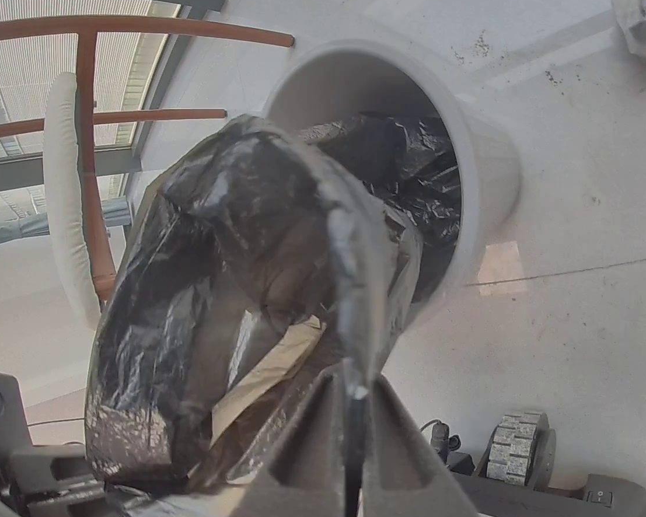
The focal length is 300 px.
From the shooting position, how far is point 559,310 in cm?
32.4

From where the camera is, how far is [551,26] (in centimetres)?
22.2

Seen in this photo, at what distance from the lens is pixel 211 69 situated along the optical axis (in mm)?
759

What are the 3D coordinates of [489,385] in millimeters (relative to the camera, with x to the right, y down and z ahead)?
(256, 209, 423)

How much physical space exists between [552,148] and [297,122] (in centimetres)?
29.4

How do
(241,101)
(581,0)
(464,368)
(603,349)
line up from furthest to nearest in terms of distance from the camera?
(241,101) → (464,368) → (603,349) → (581,0)

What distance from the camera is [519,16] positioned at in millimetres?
241

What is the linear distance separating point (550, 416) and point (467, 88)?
48.6 cm

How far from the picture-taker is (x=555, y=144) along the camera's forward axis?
0.27 metres

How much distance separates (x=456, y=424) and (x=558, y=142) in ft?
1.59

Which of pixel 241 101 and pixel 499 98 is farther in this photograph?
pixel 241 101

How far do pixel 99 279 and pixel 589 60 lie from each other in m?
0.62

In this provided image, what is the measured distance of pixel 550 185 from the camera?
0.965 ft

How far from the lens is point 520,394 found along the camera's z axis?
1.264ft

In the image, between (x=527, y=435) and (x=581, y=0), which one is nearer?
(x=581, y=0)

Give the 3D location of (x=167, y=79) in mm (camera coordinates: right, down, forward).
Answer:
(-651, -701, 1034)

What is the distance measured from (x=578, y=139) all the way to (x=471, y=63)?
164 mm

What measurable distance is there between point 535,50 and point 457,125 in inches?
10.76

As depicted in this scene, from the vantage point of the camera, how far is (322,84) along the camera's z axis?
227 mm

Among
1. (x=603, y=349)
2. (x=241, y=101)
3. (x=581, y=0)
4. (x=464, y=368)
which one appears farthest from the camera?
(x=241, y=101)

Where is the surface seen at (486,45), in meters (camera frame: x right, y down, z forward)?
(0.201, -0.262, 0.285)

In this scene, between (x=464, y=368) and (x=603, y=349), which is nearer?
(x=603, y=349)

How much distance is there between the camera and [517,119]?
0.970 feet
